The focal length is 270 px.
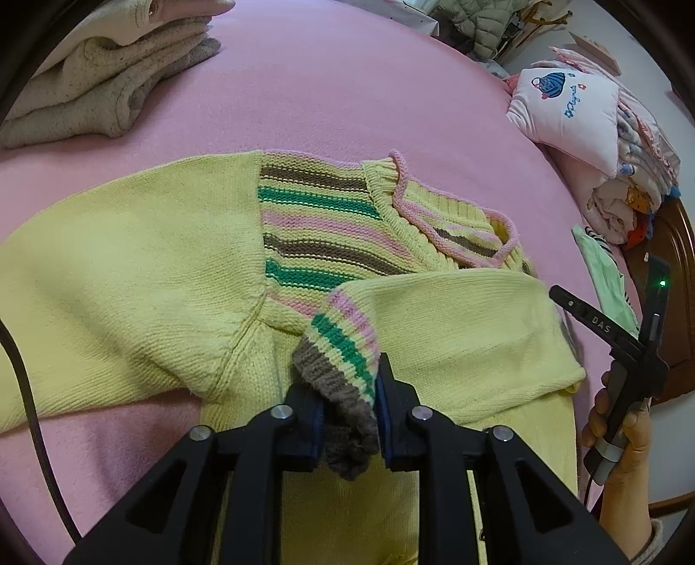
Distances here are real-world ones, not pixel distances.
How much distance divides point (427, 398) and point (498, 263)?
12.6 cm

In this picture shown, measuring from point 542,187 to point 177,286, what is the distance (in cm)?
60.9

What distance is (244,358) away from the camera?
0.087 metres

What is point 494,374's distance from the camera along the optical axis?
0.463 ft

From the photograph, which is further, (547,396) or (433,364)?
(547,396)

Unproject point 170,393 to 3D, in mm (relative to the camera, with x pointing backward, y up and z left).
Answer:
(-86, -40, 70)

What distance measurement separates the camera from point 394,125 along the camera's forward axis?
22.7 centimetres

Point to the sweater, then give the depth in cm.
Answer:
[143,278], 8.4 cm

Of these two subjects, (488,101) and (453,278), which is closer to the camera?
(453,278)

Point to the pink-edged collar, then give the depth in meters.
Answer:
(448, 213), 0.191 meters

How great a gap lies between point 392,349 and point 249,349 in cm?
6.6

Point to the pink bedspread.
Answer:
(348,87)

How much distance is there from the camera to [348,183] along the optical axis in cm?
14.5

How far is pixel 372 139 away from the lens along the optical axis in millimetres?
201

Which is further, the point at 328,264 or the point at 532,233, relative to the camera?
the point at 532,233

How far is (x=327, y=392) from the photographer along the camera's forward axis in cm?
8.8

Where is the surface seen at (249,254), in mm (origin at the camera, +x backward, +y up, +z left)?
(-107, 17, 40)

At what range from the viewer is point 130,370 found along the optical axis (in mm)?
74

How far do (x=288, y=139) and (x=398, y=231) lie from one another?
101 millimetres

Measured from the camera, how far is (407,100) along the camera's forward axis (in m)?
0.275
